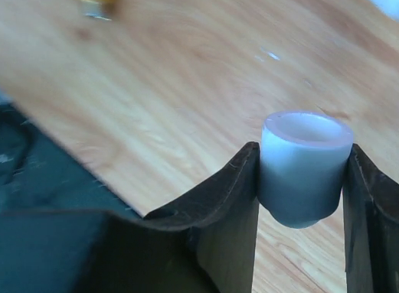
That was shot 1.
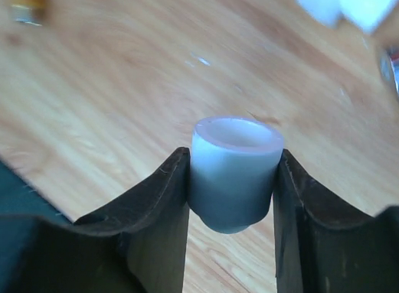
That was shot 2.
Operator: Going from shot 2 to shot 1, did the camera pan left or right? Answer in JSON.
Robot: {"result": "left"}
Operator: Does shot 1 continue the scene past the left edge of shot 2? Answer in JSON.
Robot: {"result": "yes"}
